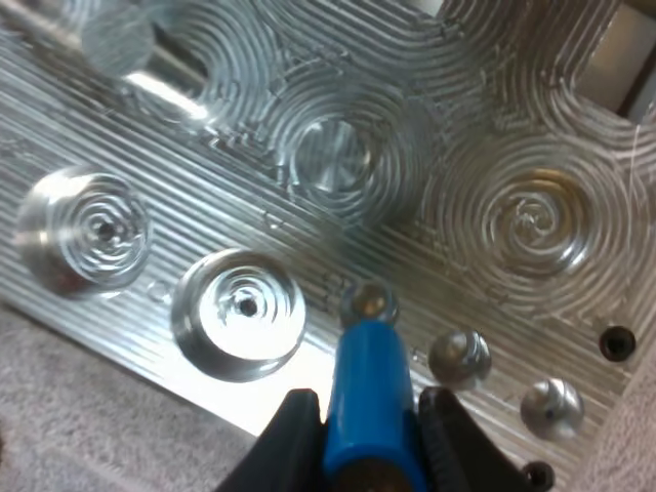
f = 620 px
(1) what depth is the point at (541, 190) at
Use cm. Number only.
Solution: 18.2
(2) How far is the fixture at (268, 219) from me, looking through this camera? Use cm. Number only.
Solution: 18.6
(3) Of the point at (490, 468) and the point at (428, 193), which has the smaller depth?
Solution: point at (490, 468)
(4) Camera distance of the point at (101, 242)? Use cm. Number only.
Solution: 19.0
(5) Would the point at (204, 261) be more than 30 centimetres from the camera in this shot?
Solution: No
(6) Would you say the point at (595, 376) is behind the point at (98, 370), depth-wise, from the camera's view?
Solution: No
